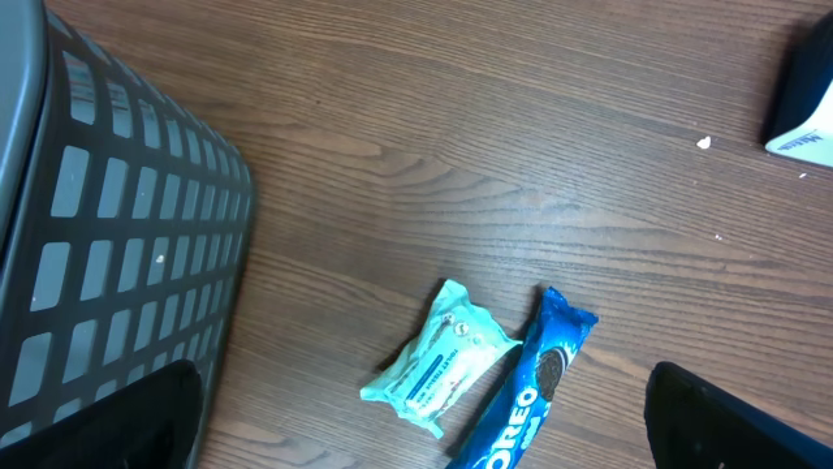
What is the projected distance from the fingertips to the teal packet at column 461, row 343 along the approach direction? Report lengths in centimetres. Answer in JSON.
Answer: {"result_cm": 21.0}
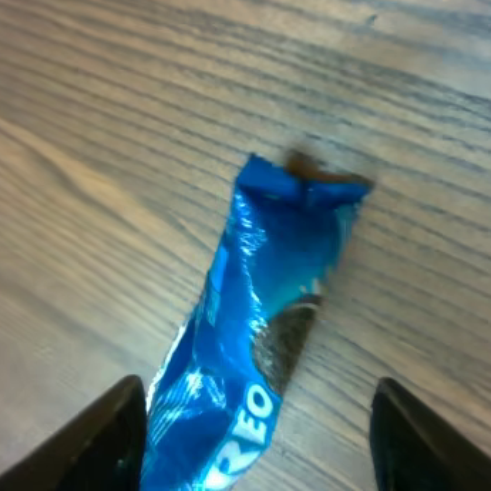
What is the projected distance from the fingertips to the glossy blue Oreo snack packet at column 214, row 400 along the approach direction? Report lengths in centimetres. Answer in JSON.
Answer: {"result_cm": 4.2}
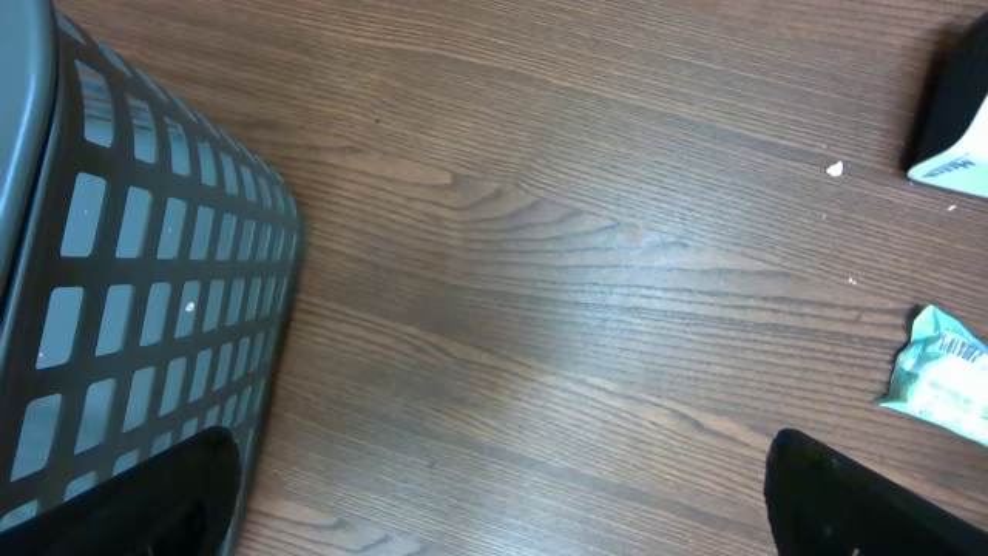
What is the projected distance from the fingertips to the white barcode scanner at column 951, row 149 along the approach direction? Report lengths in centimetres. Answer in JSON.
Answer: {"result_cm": 25.7}
